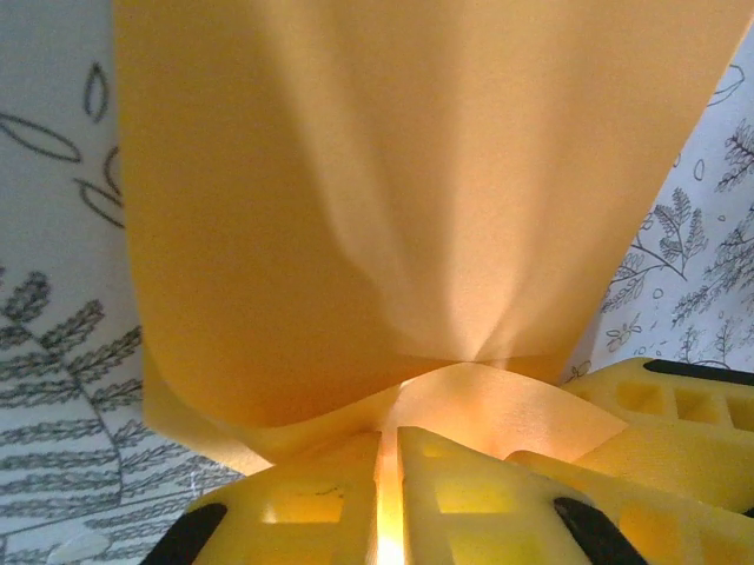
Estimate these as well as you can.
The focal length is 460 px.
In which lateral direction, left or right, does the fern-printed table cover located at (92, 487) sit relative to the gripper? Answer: Left.
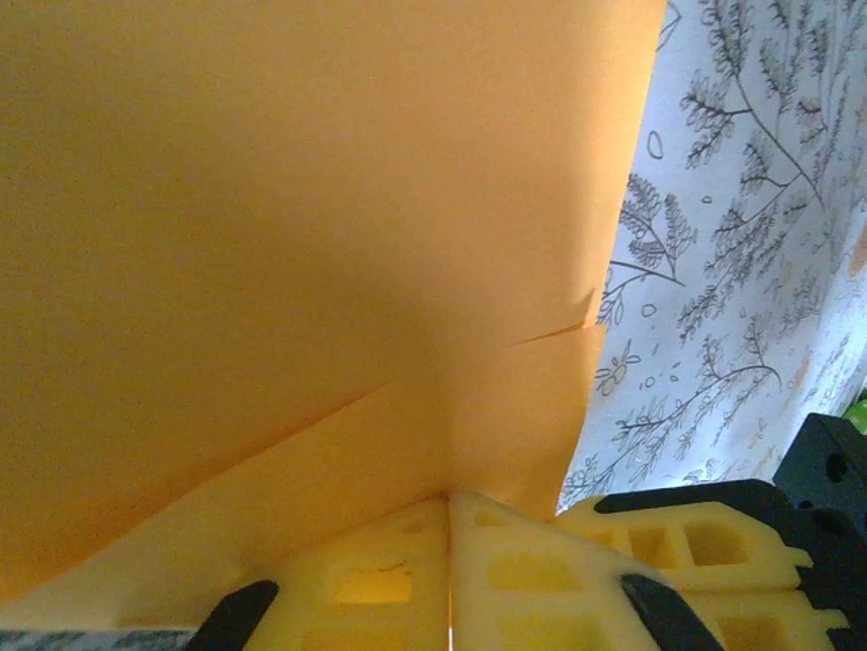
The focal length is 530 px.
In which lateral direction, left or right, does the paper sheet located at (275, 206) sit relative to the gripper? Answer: Left.
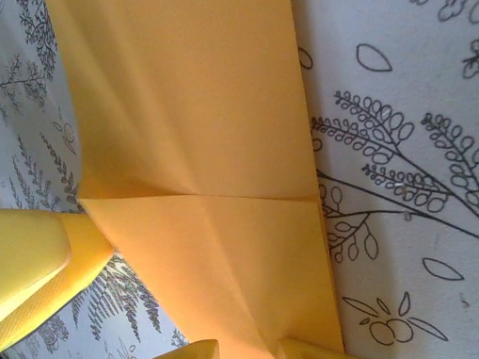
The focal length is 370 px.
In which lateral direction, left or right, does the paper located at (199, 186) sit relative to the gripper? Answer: Left.
